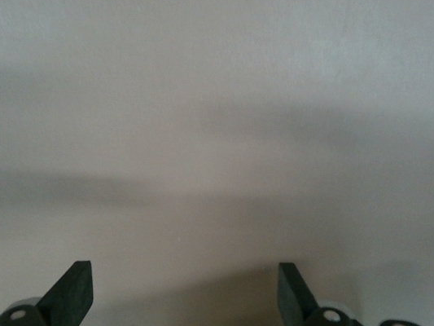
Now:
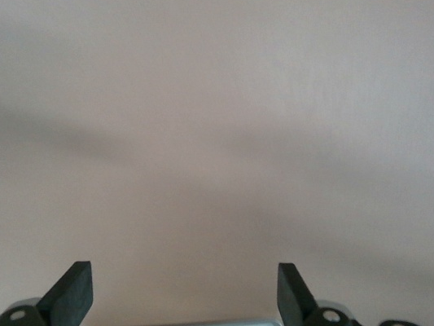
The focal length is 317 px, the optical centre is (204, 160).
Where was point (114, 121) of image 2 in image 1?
[121, 128]
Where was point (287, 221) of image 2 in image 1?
[357, 207]
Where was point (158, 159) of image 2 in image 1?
[185, 164]
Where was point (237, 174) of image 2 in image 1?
[286, 161]
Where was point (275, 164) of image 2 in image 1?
[331, 139]
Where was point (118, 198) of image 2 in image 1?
[146, 222]
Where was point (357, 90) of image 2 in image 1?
[421, 21]
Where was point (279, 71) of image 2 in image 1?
[317, 18]
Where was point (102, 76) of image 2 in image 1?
[94, 74]
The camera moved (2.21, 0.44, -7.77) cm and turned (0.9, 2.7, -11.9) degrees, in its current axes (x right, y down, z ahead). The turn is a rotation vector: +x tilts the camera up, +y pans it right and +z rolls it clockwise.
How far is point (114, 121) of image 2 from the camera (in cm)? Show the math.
Same point in image 1: (121, 128)
Lens distortion: small
Corrected for the turn = (121, 128) rotated by (-0.9, -2.7, 11.9) degrees = (113, 114)
Shift in y = 114 - 121 = -7 px, too small to triangulate
Depth: about 34.4 cm
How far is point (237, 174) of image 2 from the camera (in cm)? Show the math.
Same point in image 1: (286, 161)
Lens distortion: small
Corrected for the turn = (286, 161) rotated by (-0.9, -2.7, 11.9) degrees = (268, 181)
Shift in x = 268 - 237 = 31 px
Pixels from centre = 268 - 204 = 64 px
Depth = (focal length * move right - pixels from centre * move ahead) / shift = (317 * 2.21 - 64 * (-7.77)) / 31 = (700.57 - (-497.28)) / 31 = 1197.85 / 31 = 38.6 cm
